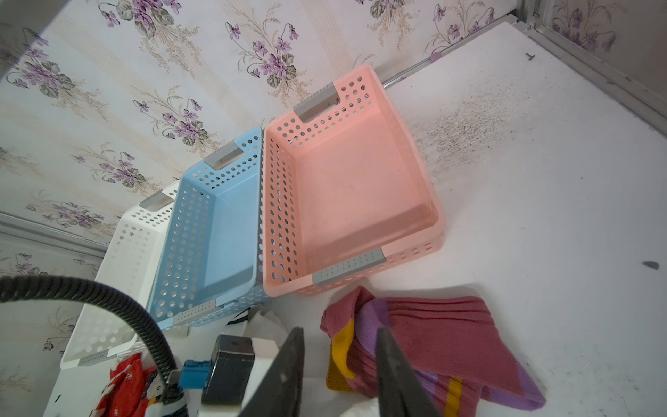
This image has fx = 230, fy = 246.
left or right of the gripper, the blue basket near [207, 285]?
Left.
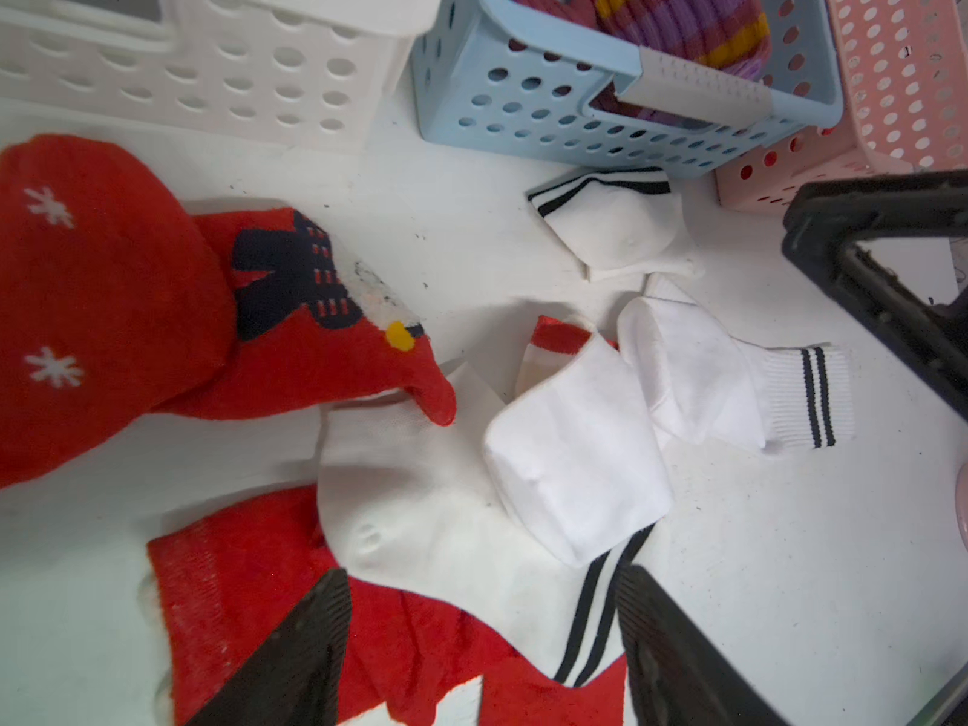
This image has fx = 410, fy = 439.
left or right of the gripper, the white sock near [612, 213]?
Right.
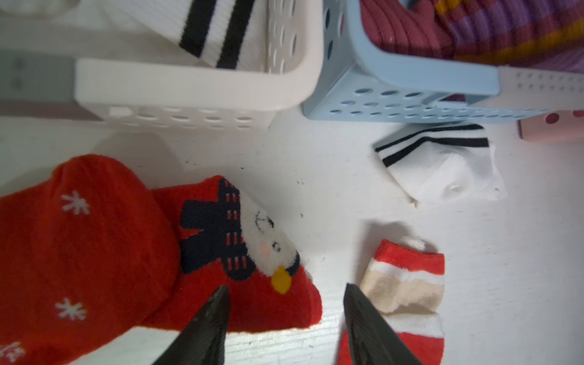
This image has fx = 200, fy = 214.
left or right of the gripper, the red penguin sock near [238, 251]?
Left.
